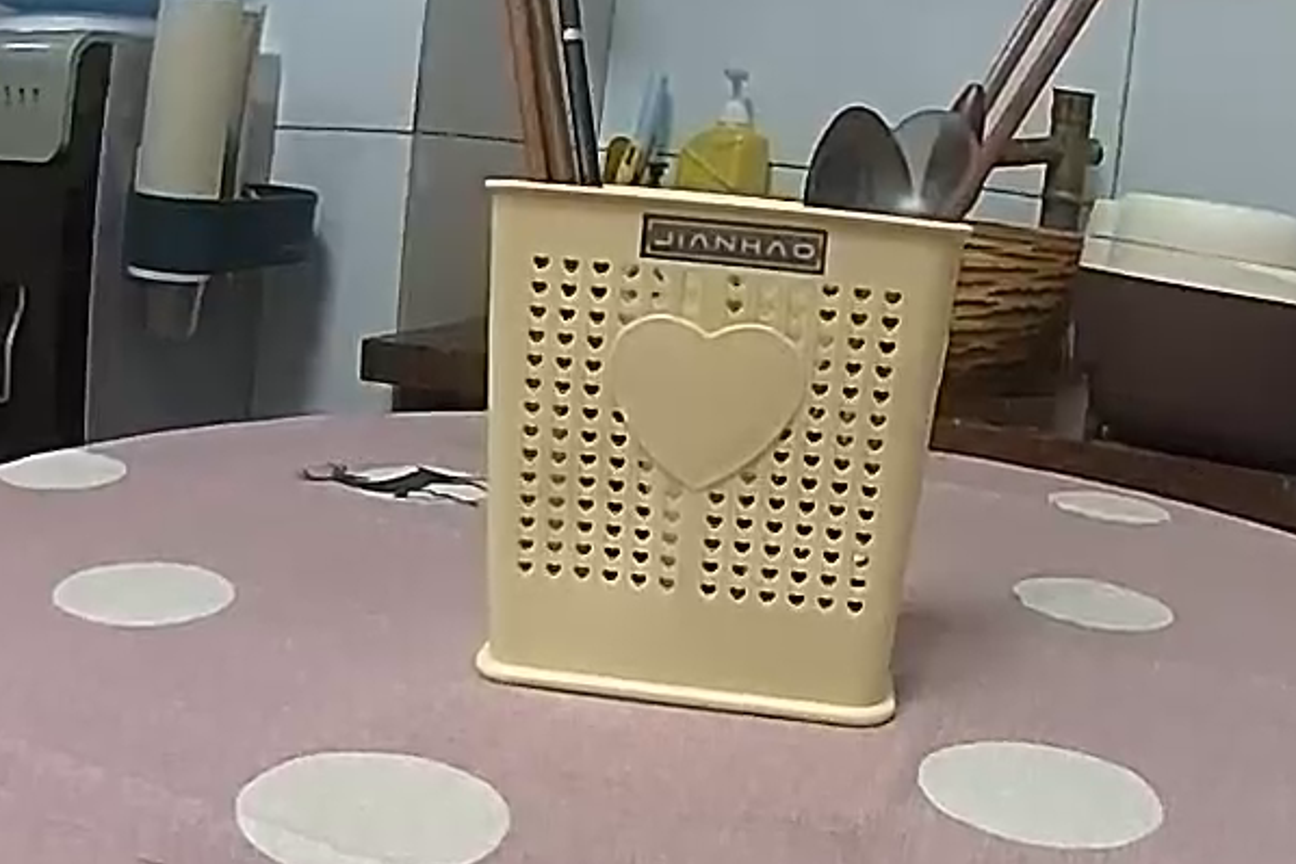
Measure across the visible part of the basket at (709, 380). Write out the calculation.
Real span ≈ 12.9 cm
Edge pixels: (488, 424), (919, 475)
Span in pixels = sqrt((919 - 488)^2 + (475 - 424)^2) = 434 px
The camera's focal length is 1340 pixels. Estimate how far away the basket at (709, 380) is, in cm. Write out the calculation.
Depth = focal length * real span / span in pixels = 1340 * 12.9 / 434 = 39.8 cm
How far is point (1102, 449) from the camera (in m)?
0.968
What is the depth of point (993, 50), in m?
1.370
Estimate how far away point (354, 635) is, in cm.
43.3
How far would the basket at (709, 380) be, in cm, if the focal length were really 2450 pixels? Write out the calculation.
Depth = focal length * real span / span in pixels = 2450 * 12.9 / 434 = 72.8 cm
